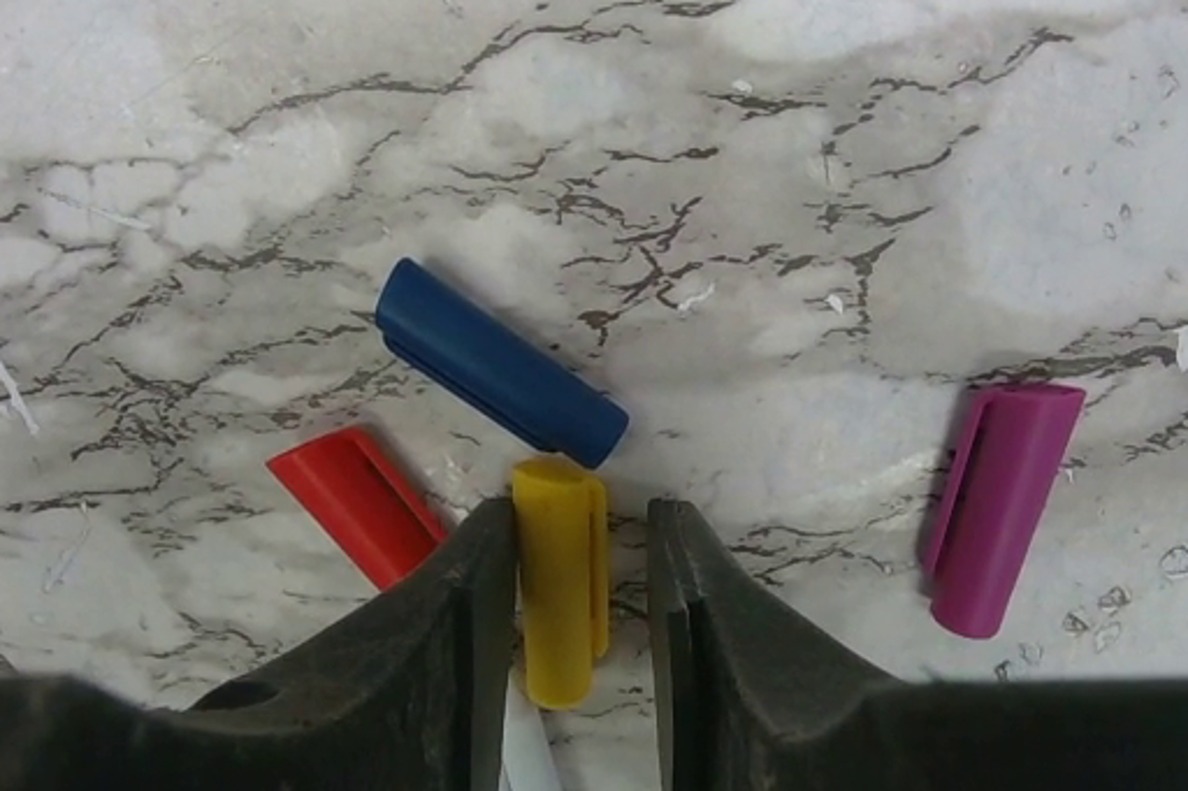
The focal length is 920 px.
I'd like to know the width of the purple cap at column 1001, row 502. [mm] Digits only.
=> 15
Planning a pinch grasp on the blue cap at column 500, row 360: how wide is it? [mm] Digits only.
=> 13
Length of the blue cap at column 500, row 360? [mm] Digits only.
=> 42
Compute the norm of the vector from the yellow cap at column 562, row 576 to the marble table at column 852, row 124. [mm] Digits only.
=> 81
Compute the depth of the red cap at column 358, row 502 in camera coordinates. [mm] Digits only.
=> 144
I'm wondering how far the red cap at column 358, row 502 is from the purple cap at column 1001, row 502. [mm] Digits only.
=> 99
